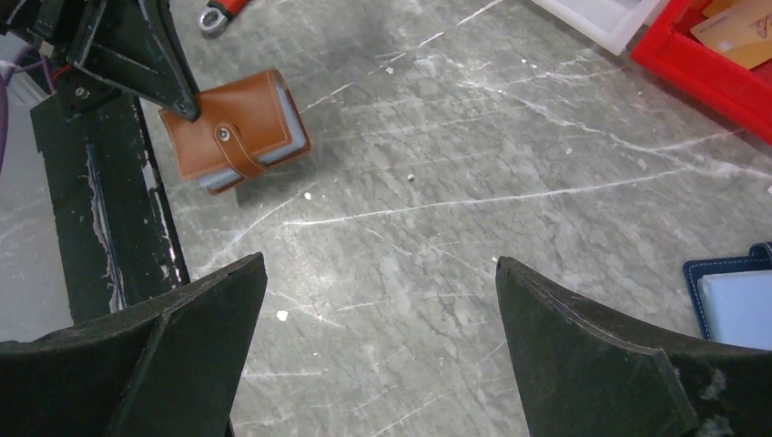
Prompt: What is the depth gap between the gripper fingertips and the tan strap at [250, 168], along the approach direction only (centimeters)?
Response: 15.7 centimeters

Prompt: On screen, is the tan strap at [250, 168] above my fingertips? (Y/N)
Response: Y

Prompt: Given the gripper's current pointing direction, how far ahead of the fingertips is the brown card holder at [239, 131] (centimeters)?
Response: 17.4 centimeters

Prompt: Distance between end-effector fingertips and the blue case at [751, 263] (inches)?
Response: 10.9 inches

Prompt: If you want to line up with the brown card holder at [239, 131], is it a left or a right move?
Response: left

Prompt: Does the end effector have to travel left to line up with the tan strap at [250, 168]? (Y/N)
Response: Y

